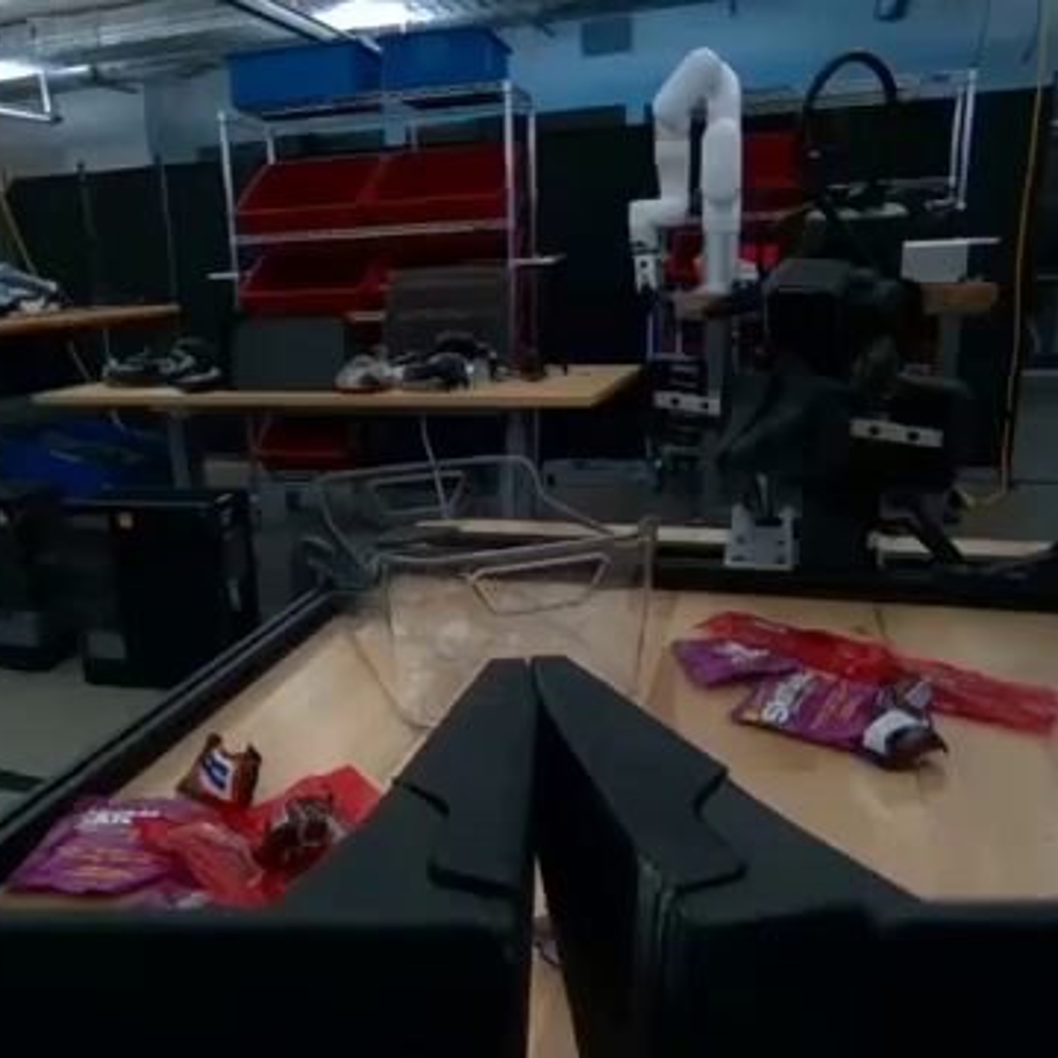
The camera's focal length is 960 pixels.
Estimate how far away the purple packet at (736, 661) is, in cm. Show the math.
Actual span: about 6.4 cm
Edge pixels: (681, 666), (784, 657)
Apparent span = sqrt((784 - 681)^2 + (666 - 657)^2) = 103 px
Depth = focal length * actual span / apparent span = 960 * 6.4 / 103 = 59.7 cm
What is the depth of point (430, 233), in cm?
355.7
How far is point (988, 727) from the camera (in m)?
0.507
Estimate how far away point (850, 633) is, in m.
0.641
